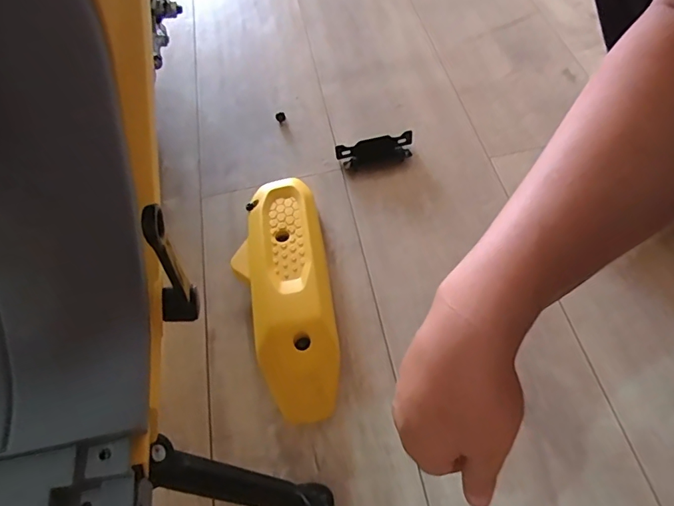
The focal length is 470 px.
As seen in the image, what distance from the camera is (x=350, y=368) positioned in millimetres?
509

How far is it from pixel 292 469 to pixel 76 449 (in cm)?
26.2

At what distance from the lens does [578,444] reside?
1.484 ft

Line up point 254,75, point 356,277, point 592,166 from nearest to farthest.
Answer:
point 592,166 < point 356,277 < point 254,75

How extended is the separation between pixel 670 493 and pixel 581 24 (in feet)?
2.356

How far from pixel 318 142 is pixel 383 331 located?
1.046ft

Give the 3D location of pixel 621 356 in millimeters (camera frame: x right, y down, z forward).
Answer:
(305, 111, 507)

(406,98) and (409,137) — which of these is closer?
(409,137)

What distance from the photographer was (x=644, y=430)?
45.3cm

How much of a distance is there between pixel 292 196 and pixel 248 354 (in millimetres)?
202

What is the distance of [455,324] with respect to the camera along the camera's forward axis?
250 mm

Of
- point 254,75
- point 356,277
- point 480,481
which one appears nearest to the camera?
point 480,481

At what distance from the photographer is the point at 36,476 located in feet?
0.757

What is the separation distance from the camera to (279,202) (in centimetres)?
59.9

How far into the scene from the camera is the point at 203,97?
0.754 metres

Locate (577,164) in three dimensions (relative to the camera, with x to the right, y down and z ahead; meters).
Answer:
(0.133, -0.049, 0.263)

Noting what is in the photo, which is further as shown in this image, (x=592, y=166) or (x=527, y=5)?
(x=527, y=5)

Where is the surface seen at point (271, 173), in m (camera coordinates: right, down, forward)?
(-0.092, -0.112, 0.667)

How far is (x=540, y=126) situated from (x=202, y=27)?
2.052ft

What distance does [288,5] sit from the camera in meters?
0.909

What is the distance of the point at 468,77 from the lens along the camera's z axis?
76.3cm

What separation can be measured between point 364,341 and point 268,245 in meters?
0.160

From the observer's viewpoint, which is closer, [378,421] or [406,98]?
[378,421]
